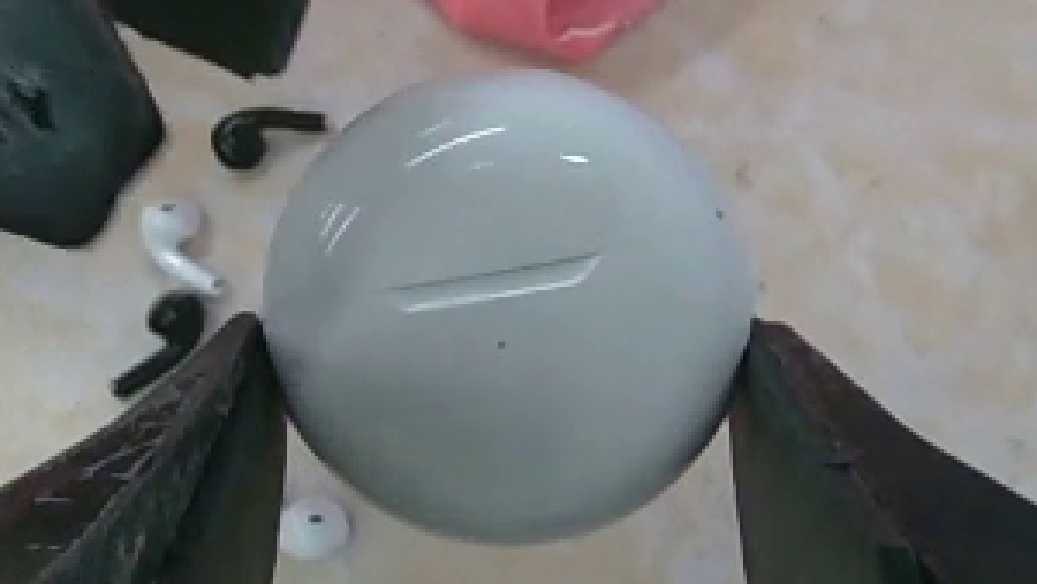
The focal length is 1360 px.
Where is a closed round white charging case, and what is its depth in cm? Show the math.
Position in the image: (506, 309)
Edge pixels: (280, 379), (734, 234)
Size in the image = √((734 - 280)² + (379 - 234)²) = 477 px
Actual size ≈ 4.7 cm
Depth = focal length · actual size / size in the image = 1360 · 4.7 / 477 = 13.4 cm
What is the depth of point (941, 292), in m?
0.373
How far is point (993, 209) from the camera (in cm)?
38.7
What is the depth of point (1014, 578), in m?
0.079
